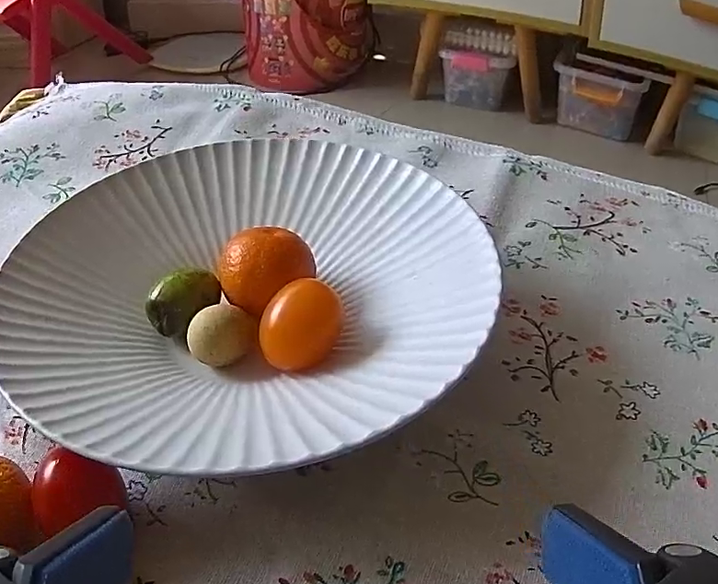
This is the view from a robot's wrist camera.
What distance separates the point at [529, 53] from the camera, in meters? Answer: ~1.124 m
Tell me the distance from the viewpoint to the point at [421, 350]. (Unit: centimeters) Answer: ~24.6 cm
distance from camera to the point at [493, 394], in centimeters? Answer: ~26.9 cm
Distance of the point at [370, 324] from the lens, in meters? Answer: ~0.277 m
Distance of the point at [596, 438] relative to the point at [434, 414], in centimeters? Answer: ~6.6 cm
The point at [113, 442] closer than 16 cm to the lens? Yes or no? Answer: No
